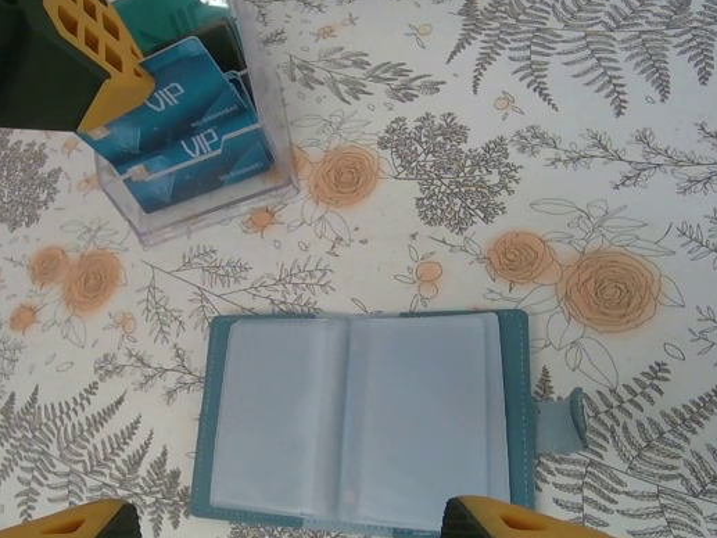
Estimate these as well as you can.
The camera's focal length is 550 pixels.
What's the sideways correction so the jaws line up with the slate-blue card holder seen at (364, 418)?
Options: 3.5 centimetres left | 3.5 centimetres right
3.5 centimetres right
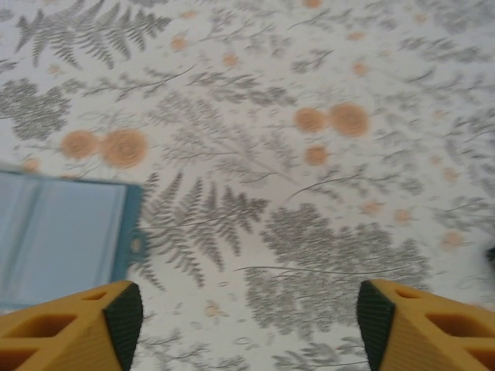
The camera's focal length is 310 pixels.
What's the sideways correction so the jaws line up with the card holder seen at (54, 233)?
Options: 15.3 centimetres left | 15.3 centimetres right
15.3 centimetres left
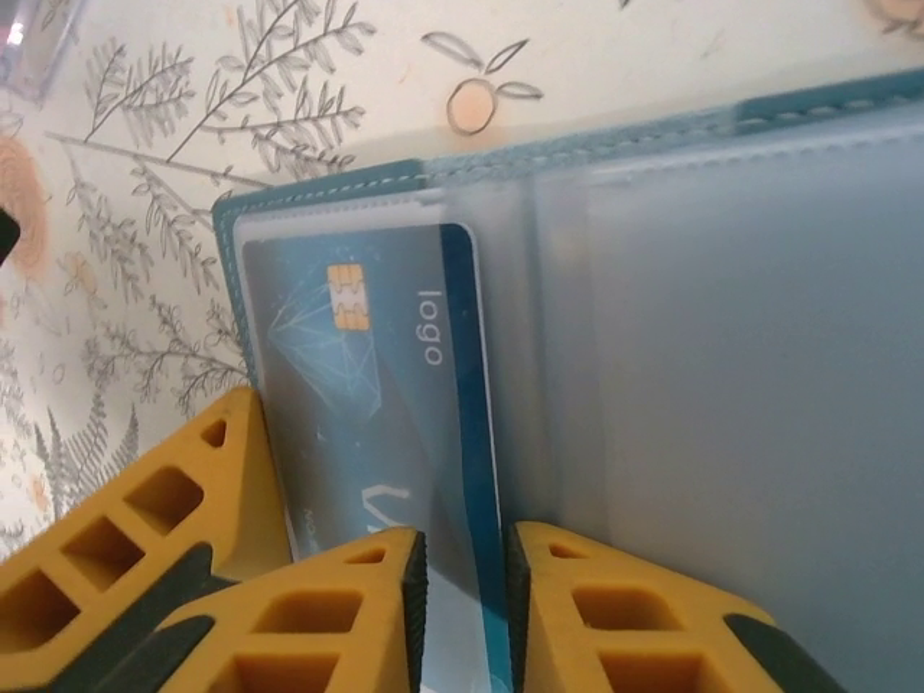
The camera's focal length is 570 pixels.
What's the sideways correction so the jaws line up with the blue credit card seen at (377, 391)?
1.5 centimetres left
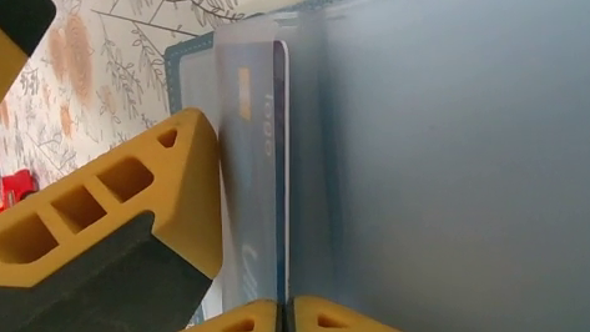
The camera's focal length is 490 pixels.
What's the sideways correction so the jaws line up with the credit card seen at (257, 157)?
0.6 centimetres left
